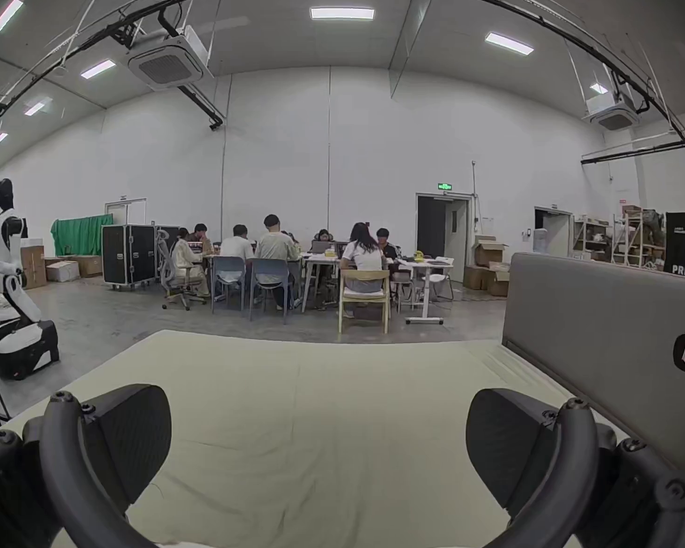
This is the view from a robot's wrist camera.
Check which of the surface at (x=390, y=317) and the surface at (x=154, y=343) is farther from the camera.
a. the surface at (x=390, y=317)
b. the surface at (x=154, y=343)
a
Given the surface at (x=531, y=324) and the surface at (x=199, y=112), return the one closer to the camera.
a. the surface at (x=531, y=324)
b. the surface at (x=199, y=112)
a
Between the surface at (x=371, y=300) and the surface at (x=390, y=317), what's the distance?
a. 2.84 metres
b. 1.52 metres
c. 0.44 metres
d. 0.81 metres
d
